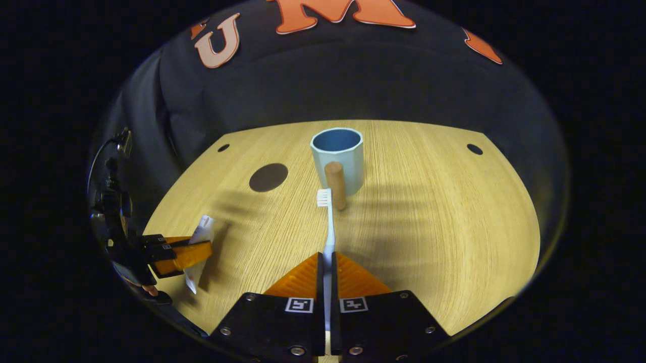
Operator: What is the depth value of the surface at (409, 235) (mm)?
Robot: I'd say 202 millimetres.
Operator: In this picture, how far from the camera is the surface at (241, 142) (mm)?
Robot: Its depth is about 524 millimetres.
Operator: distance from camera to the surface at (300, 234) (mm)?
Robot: 234 millimetres from the camera.
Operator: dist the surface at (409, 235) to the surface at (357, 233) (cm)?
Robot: Close to 7.9 centimetres.
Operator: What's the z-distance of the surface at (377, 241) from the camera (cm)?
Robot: That's 20.6 centimetres.
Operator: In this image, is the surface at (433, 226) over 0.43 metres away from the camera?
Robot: Nope.
